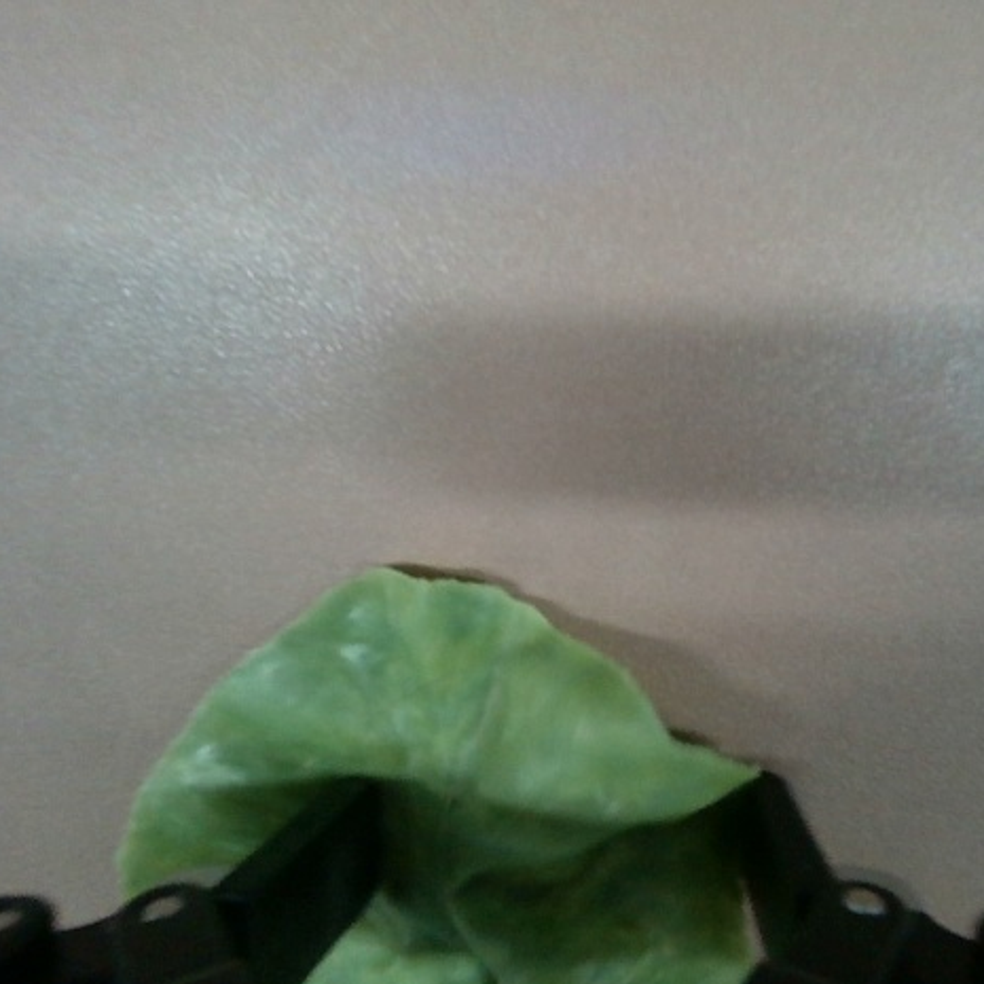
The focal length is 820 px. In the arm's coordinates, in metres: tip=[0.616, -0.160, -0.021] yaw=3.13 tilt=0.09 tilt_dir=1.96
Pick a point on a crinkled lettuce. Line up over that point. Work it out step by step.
Crinkled lettuce: pixel (456, 720)
Where the gripper would land: (558, 827)
Error right in the image ≈ -0.013 m
Error up in the image ≈ 0.037 m
Image right, in the arm's axes = (cos(yaw), sin(yaw)) = (cos(3.13), sin(3.13)) = (-1.000, 0.012)
Image up, in the arm's axes = (-sin(yaw), cos(yaw)) = (-0.012, -1.000)
Move = error right × image right + error up × image up = -0.013 × (-1.000, 0.012) + 0.037 × (-0.012, -1.000) = (0.013, -0.037) m
Goal = tip + move = (0.616, -0.160) + (0.013, -0.037) = (0.629, -0.197) m
Length of the move = √(0.013² + (-0.037)²) = 0.039 m
Already lined up (within 0.02 m)? 0.039 ≥ 0.02, so no
